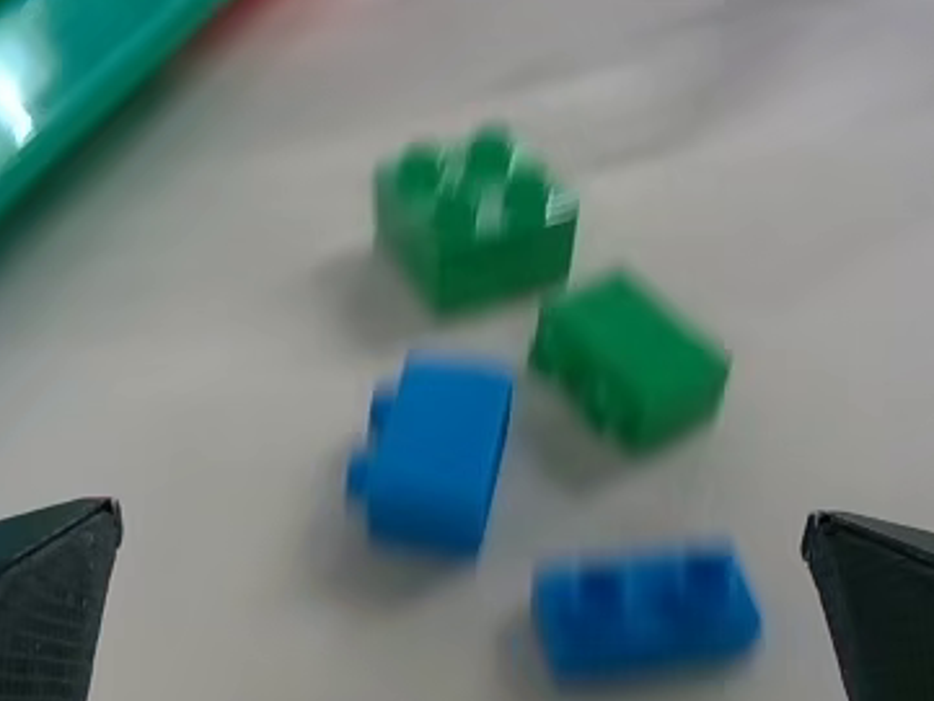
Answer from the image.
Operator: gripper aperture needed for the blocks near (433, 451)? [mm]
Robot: 24 millimetres
